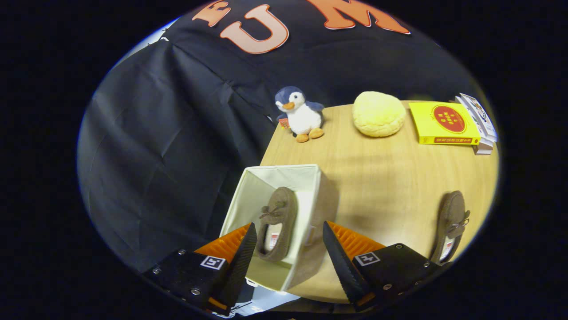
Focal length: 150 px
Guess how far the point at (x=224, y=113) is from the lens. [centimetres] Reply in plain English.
Looking through the camera, the point at (x=224, y=113) is about 76.5 centimetres away.
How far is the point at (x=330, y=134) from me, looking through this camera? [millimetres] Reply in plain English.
The point at (x=330, y=134) sits 492 millimetres from the camera.
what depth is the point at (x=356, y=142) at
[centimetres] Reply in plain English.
Seen from the camera, the point at (x=356, y=142) lies at a depth of 42.1 centimetres.
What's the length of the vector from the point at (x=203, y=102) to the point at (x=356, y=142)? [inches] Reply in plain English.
A string stretched from the point at (x=203, y=102) to the point at (x=356, y=142) would measure 32.5 inches.
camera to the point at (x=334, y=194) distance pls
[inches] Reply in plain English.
From the viewpoint of this photo, the point at (x=334, y=194) is 12.4 inches away.
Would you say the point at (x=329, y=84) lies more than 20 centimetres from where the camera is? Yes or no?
yes
